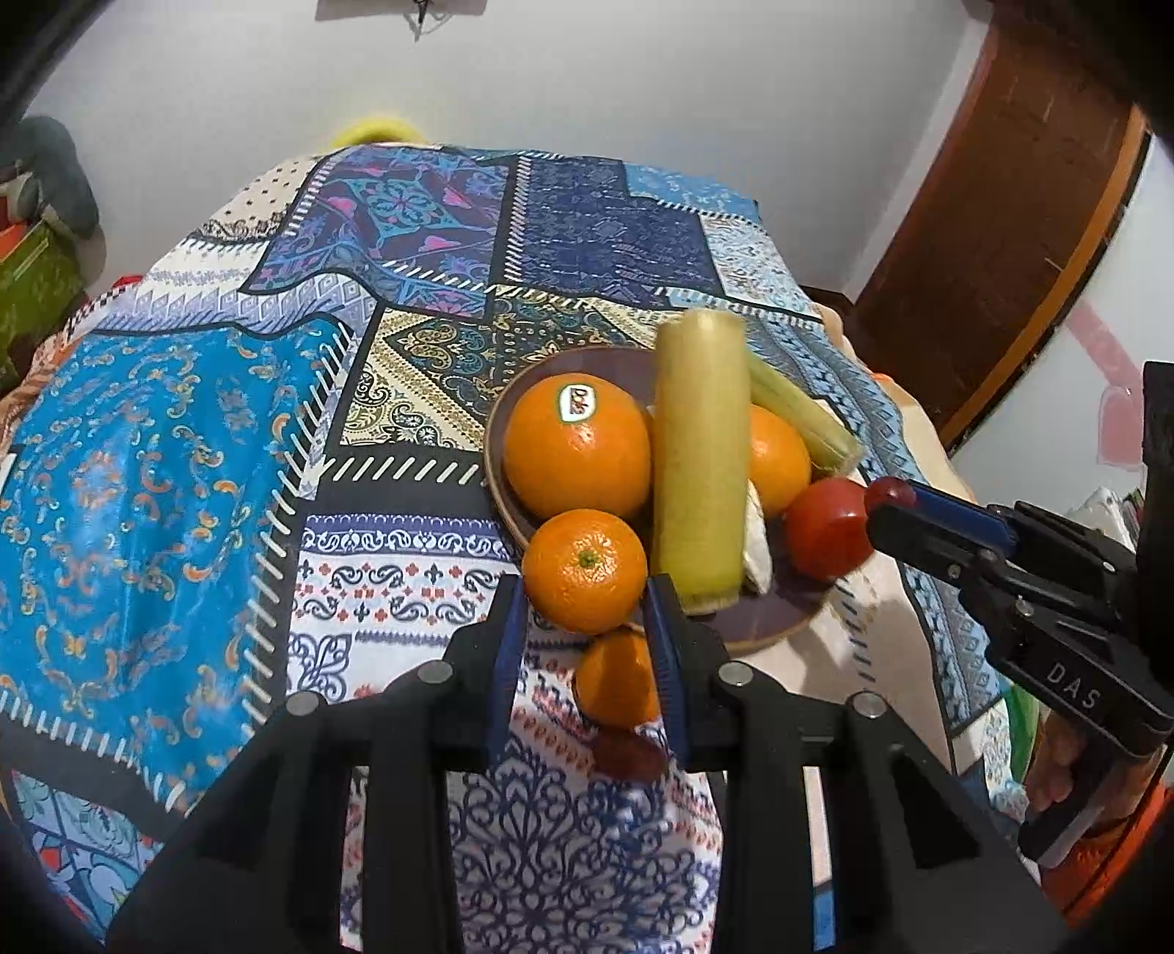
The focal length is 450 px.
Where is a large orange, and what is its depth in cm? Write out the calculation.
Position in the image: (585, 564)
Edges: (557, 625), (611, 515)
Size in the image = √((611 − 557)² + (625 − 515)²) = 123 px
Actual size ≈ 3.2 cm
Depth = focal length × actual size ÷ size in the image = 450 × 3.2 ÷ 123 = 11.7 cm
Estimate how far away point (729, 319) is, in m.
0.147
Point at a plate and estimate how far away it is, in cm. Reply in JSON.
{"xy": [752, 624], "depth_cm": 17.4}
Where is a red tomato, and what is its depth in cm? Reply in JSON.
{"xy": [829, 544], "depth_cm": 17.5}
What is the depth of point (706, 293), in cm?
38.7
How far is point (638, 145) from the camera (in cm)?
105.9
